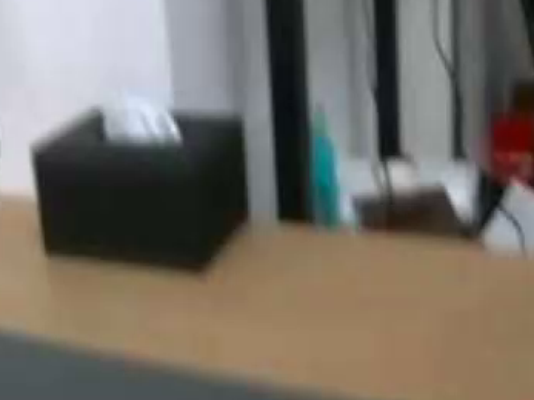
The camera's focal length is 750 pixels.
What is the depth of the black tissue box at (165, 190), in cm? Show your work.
True size ≈ 22.7 cm
Edges: (36, 186), (245, 193)
Size in pixels = √((245 - 36)² + (193 - 186)²) = 209 px
Distance from the camera = focal length × true size / size in pixels = 750 × 22.7 / 209 = 81.5 cm
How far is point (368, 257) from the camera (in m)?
0.76
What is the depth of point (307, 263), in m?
0.75
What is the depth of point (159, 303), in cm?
71.7
